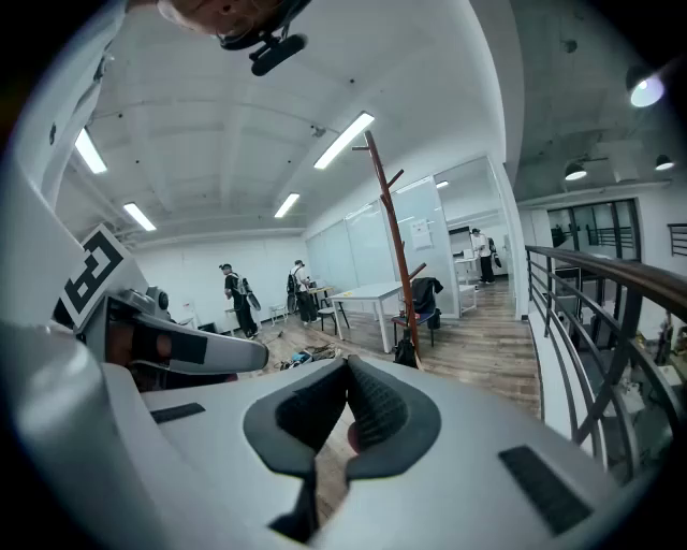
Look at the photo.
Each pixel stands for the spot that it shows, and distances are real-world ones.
Query: I'm wondering how far pixel (373, 263) is from pixel (256, 219).
Result: 3.78 meters
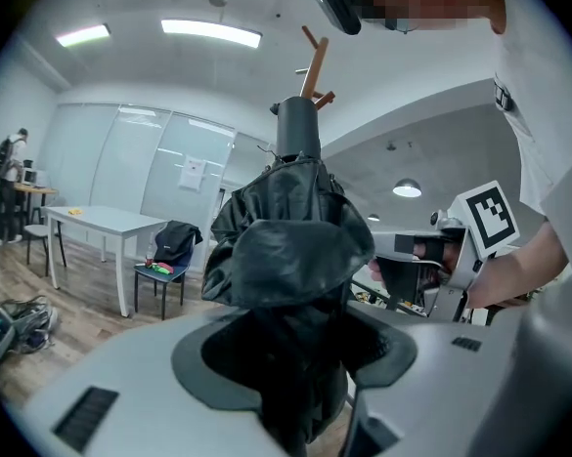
Query: I'm wondering how far pixel (180, 251) is from pixel (361, 126).
Result: 2.15 meters
